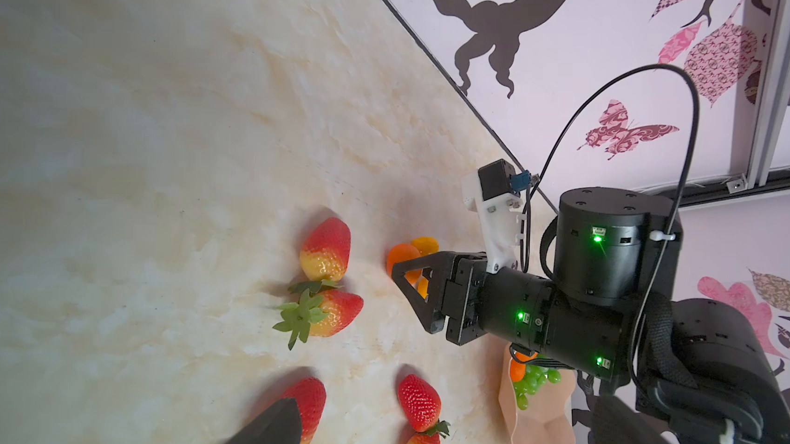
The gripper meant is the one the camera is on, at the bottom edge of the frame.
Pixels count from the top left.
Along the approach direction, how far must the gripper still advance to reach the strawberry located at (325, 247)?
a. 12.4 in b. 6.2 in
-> b.
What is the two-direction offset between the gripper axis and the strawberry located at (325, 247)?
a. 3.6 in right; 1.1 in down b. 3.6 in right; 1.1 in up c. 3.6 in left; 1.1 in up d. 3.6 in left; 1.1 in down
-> d.
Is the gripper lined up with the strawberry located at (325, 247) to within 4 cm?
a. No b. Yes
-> a.
